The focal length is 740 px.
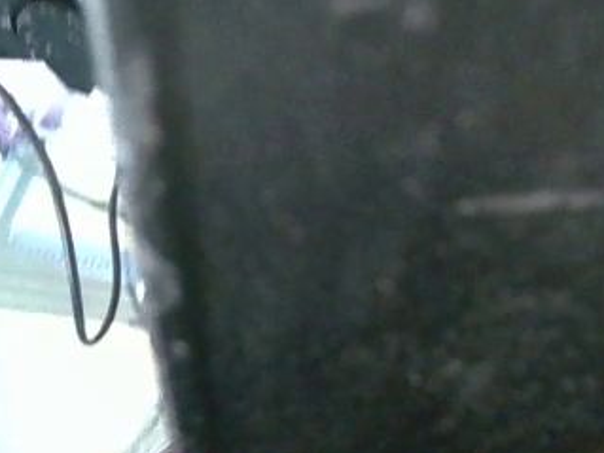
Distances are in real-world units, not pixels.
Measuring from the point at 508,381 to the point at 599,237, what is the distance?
1.4 cm

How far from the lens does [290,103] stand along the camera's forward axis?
0.147 ft

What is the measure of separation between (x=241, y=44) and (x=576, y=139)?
0.02 m

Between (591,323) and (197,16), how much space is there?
0.04m

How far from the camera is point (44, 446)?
2.010 ft

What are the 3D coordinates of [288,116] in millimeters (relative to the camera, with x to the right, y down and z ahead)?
(-1, -7, 45)

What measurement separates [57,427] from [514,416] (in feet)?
1.95

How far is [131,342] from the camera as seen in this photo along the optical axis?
55.1 cm

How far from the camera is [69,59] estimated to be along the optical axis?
43.4 cm

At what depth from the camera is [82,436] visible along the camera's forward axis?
0.56 metres

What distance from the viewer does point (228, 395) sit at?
55mm

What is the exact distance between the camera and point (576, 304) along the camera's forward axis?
0.05 m

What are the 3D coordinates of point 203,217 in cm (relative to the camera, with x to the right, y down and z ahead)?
(-0.6, -0.1, 4.8)

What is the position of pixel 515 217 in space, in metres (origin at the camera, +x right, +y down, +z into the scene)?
(0.014, -0.001, 0.050)

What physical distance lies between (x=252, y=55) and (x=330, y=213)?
0.01 metres

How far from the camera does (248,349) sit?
5.3 centimetres

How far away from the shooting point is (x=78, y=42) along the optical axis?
42.8 centimetres
